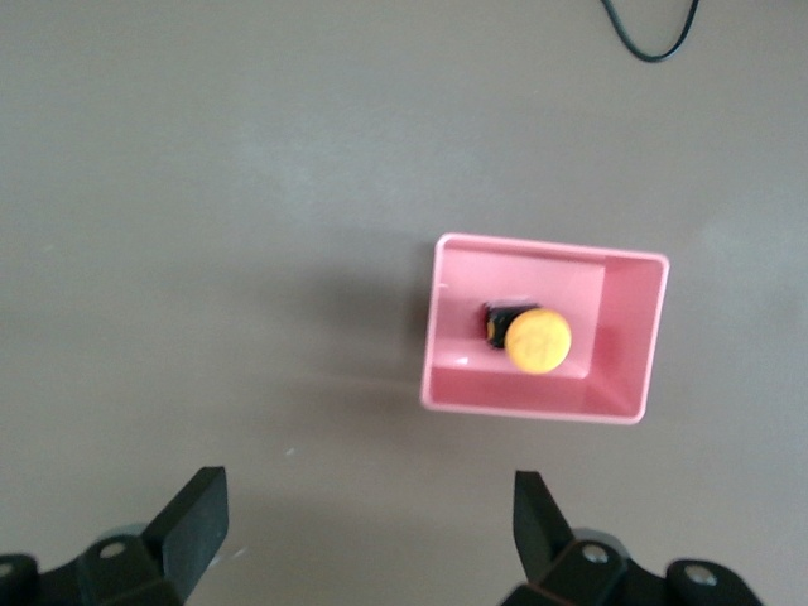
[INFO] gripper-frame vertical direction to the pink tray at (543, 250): up
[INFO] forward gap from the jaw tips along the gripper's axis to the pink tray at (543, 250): 17 cm
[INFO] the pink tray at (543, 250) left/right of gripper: right
